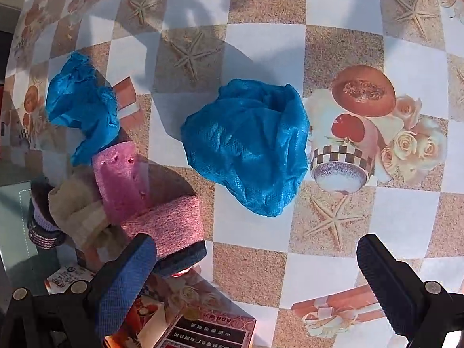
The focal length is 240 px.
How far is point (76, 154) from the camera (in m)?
0.18
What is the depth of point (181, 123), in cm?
19.8
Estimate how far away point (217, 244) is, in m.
0.21
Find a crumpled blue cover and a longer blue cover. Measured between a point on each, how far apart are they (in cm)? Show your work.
Crumpled blue cover: pixel (250, 140), depth ≈ 14.1 cm
Longer blue cover: pixel (83, 109), depth ≈ 18.2 cm
Gap across the image ≈ 16.2 cm
Depth gap = 18.2 − 14.1 = 4.1 cm
Total distance = √(gap across the image² + depth gap²) = √(16.2² + 4.1²) = 16.7 cm
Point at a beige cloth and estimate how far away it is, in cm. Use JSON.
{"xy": [75, 212], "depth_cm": 18.0}
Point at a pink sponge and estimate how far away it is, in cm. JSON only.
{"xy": [123, 180], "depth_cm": 19.2}
